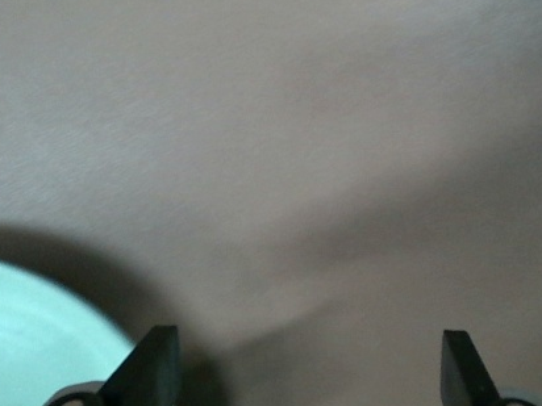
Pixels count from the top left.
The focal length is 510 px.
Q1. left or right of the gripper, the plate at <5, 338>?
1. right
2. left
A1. 2. left

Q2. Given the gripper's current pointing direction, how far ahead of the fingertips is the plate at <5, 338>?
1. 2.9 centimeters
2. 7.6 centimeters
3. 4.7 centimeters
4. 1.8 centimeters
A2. 3. 4.7 centimeters

